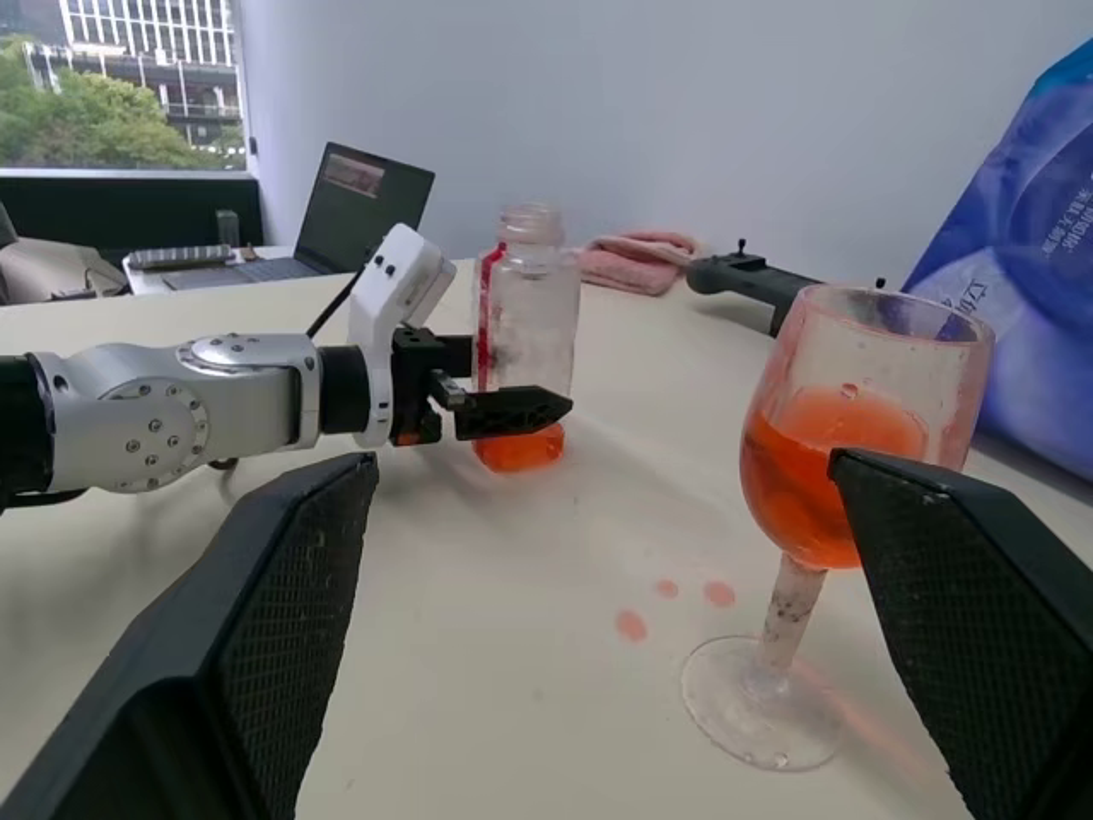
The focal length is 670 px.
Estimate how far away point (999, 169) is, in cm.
54.4
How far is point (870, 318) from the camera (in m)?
0.231
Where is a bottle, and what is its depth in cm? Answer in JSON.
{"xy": [530, 281], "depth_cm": 38.1}
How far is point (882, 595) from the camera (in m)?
0.090
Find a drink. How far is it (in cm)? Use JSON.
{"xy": [514, 453], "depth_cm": 43.5}
